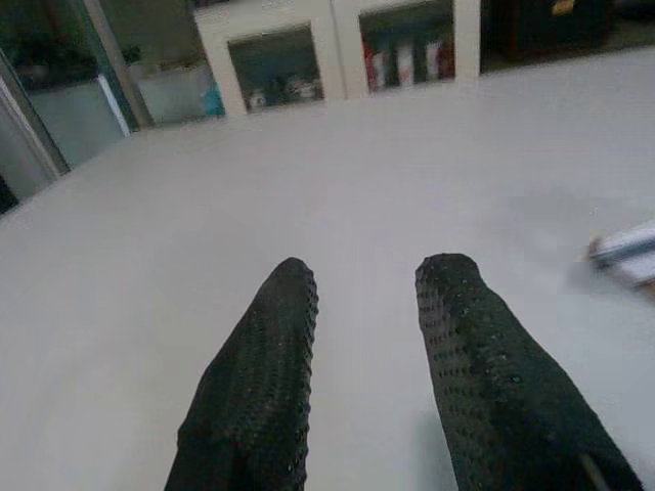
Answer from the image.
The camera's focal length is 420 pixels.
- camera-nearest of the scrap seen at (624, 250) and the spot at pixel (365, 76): The scrap seen at (624, 250).
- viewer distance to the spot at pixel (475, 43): 99.9cm.
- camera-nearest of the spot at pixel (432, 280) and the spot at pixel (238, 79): The spot at pixel (432, 280).
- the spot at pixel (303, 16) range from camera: 95.8cm.
